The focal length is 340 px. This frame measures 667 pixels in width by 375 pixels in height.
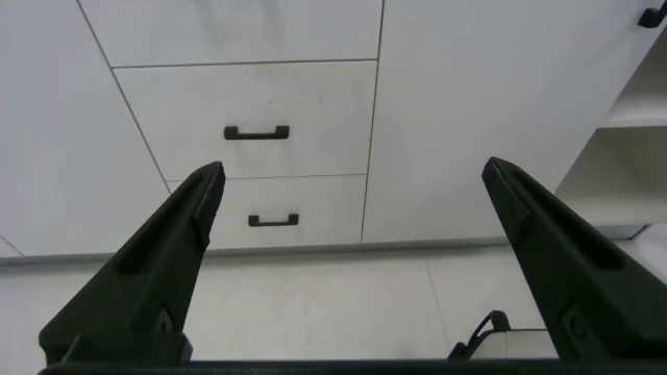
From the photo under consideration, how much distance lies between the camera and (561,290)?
0.09 metres

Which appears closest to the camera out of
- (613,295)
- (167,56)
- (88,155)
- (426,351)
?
(613,295)

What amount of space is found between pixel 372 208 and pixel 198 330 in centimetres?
46.1

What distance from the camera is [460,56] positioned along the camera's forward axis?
48.6cm

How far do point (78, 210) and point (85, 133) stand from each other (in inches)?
7.92

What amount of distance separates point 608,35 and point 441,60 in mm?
234

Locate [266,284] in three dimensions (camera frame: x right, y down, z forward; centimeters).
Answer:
(-15.8, 22.2, 81.3)

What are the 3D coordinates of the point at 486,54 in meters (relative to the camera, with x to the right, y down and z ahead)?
(0.219, -0.195, 0.486)

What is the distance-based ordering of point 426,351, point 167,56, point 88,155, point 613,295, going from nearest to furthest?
point 613,295 → point 167,56 → point 88,155 → point 426,351

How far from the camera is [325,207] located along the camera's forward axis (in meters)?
0.69

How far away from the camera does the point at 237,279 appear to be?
0.82 meters

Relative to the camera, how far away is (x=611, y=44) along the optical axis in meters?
0.49

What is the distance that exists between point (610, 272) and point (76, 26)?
1.890 feet

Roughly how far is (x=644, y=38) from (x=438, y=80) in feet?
0.95

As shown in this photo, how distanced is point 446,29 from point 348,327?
0.61 meters

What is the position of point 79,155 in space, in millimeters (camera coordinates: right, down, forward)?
(-428, -60, 576)

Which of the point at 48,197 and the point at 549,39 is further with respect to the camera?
the point at 48,197

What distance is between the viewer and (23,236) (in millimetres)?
704

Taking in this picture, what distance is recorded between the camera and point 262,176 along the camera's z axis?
2.041ft

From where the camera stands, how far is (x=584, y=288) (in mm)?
78

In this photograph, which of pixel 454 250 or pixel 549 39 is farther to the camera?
pixel 454 250

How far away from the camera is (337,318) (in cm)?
76.7

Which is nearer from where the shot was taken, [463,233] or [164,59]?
[164,59]
